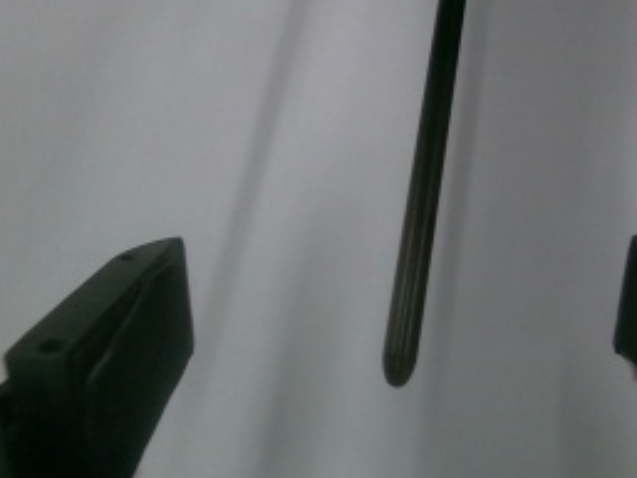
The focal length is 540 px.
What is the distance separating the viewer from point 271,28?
0.19 meters

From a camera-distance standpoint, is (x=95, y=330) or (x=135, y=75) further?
(x=135, y=75)

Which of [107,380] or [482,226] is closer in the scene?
[107,380]

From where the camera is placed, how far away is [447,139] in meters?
0.18

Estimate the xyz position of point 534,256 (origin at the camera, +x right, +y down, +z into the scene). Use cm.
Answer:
(7.1, 0.6, 17.3)

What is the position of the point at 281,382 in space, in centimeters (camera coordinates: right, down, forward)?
(-1.1, 4.4, 16.5)

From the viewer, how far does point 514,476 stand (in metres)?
0.16

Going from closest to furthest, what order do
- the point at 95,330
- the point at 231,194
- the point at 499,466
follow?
the point at 95,330 → the point at 499,466 → the point at 231,194

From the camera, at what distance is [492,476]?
15.8 cm

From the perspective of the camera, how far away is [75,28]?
194mm

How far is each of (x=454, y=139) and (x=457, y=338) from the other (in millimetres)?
67

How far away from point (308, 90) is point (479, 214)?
73mm

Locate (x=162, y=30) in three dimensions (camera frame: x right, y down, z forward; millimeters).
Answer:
(-55, -74, 194)

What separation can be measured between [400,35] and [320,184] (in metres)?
0.06

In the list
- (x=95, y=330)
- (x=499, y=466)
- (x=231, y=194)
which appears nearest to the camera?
(x=95, y=330)

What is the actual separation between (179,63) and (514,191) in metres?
0.12

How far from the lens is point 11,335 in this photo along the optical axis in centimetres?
16.9

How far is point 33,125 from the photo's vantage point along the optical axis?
186mm

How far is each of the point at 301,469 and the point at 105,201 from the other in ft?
0.34

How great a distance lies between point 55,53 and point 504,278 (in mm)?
172

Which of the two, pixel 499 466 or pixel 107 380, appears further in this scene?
pixel 499 466

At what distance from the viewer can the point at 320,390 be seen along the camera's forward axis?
16.4cm

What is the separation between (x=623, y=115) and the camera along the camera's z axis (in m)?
0.18
